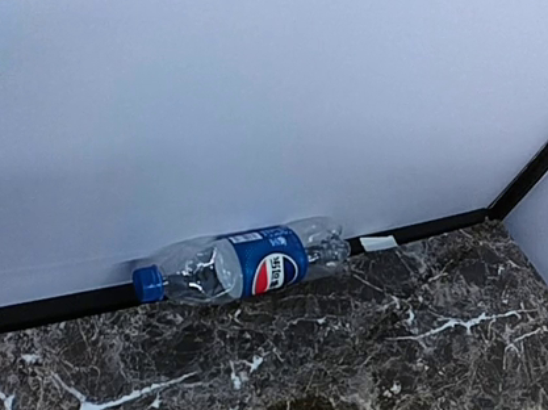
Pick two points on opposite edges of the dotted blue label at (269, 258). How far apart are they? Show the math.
Real size ≈ 6.0 cm
Opposite edges: (261, 230), (278, 288)
Size in the image = √((278 − 261)² + (288 − 230)²) = 60 px
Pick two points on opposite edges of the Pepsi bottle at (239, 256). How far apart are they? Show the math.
Real size ≈ 6.2 cm
Opposite edges: (235, 232), (246, 296)
Size in the image = √((246 − 235)² + (296 − 232)²) = 65 px
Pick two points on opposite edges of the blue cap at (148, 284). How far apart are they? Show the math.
Real size ≈ 3.1 cm
Opposite edges: (145, 266), (151, 301)
Size in the image = √((151 − 145)² + (301 − 266)²) = 36 px
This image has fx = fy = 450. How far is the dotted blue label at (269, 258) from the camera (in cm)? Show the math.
Distance from the camera = focal length × real size ÷ size in the image = 450 × 6.0 ÷ 60 = 45.0 cm
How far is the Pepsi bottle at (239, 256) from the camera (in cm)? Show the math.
Distance from the camera = focal length × real size ÷ size in the image = 450 × 6.2 ÷ 65 = 42.9 cm
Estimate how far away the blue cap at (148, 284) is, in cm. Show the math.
Distance from the camera = focal length × real size ÷ size in the image = 450 × 3.1 ÷ 36 = 38.8 cm
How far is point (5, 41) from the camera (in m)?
0.200
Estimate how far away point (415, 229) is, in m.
0.676
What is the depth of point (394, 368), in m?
0.469
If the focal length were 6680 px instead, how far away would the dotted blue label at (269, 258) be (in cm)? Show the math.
Distance from the camera = focal length × real size ÷ size in the image = 6680 × 6.0 ÷ 60 = 668.0 cm
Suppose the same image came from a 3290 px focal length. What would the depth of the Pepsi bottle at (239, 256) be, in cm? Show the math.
Distance from the camera = focal length × real size ÷ size in the image = 3290 × 6.2 ÷ 65 = 313.8 cm
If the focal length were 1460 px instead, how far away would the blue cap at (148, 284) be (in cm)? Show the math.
Distance from the camera = focal length × real size ÷ size in the image = 1460 × 3.1 ÷ 36 = 125.7 cm
